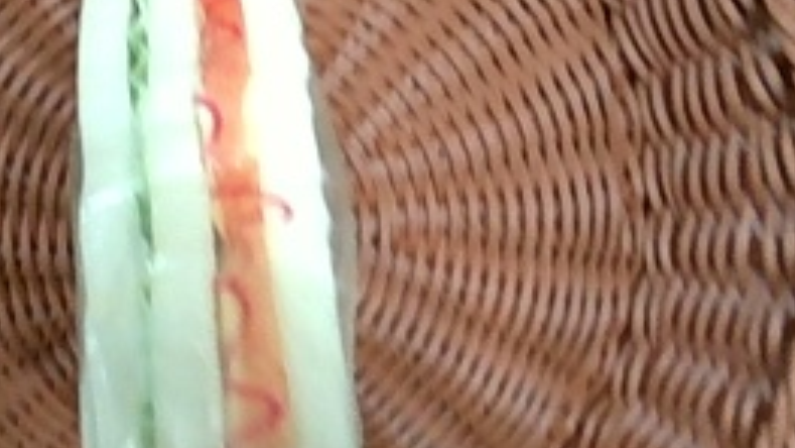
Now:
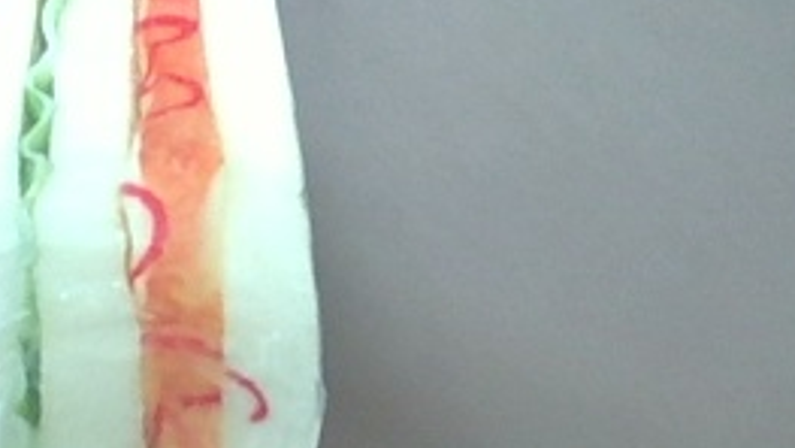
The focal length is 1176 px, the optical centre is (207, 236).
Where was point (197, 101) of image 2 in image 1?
moved
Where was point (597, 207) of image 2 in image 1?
out of view
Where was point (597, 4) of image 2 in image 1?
out of view
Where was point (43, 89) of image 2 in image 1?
moved
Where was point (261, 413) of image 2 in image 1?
moved
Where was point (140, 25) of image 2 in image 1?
moved
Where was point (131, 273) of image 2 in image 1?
moved
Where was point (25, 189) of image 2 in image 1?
moved
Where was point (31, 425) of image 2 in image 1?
moved
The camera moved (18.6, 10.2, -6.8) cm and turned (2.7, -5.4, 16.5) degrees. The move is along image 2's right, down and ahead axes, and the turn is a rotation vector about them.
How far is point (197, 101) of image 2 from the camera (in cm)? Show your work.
Same point in image 1: it moved, so can't triangulate
Depth ≈ 15.6 cm
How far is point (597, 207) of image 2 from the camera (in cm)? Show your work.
Same point in image 1: out of view, so can't triangulate
Depth ≈ 38.0 cm
